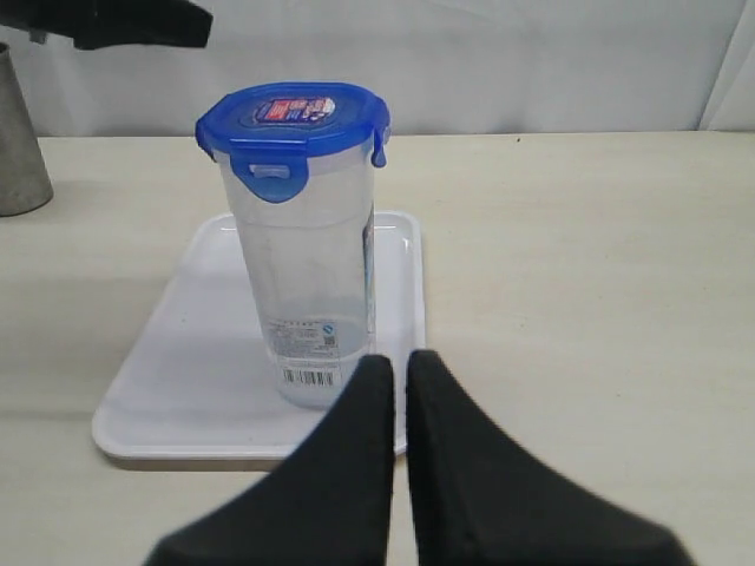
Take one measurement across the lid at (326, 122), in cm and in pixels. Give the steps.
Real size ≈ 7.5 cm
Edges: (230, 157), (384, 102)
Apparent size = √((384 - 230)² + (157 - 102)²) = 164 px
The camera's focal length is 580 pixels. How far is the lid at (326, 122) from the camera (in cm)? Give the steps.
Depth = focal length × real size / apparent size = 580 × 7.5 / 164 = 26.5 cm
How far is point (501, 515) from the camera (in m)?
0.06
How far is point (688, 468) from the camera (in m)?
0.32
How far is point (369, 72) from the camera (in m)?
0.65
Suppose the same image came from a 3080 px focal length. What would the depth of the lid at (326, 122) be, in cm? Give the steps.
Depth = focal length × real size / apparent size = 3080 × 7.5 / 164 = 140.9 cm
